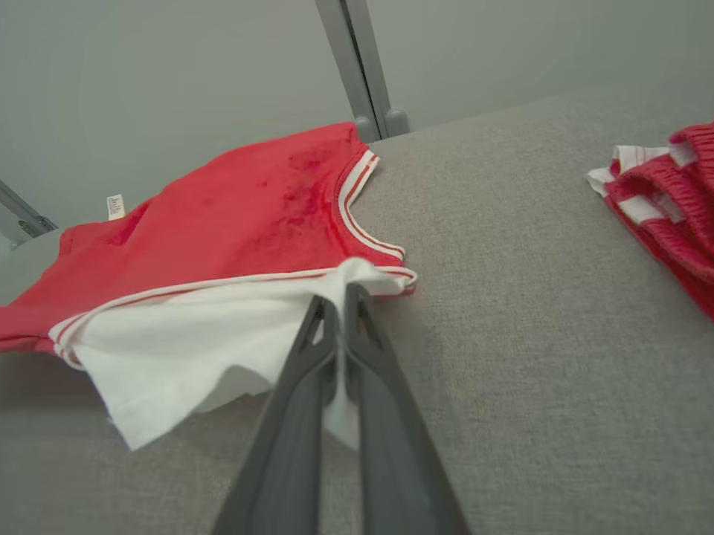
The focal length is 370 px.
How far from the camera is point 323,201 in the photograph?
0.300 metres

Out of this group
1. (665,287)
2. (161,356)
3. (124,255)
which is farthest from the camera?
(124,255)

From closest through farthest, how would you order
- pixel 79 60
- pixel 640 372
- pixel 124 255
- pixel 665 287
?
1. pixel 640 372
2. pixel 665 287
3. pixel 124 255
4. pixel 79 60

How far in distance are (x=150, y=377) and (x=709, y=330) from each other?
0.245 meters

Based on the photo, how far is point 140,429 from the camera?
117 mm

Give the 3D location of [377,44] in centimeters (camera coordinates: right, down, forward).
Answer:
(3.4, -38.0, 62.1)

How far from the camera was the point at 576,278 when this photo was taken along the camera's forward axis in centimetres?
21.6

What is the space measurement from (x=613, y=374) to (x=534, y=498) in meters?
0.069

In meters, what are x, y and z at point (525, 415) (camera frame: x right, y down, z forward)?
(0.079, 0.070, 0.179)

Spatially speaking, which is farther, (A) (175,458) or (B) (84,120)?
(B) (84,120)

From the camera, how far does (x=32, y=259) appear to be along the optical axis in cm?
47.0

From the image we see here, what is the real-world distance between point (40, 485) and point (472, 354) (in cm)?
29.8

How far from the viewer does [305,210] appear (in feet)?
0.961

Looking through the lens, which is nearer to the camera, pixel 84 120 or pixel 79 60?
pixel 79 60

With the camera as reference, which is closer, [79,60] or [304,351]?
[304,351]

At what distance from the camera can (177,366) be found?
0.122m

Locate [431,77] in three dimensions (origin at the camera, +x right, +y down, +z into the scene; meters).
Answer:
(0.131, -0.337, 0.656)

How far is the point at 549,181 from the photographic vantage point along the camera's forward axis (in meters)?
0.273

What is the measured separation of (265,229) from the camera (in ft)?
0.908

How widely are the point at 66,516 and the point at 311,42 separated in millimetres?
694

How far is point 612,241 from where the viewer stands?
0.225 m

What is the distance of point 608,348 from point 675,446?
0.047 m

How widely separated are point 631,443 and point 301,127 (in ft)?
2.365
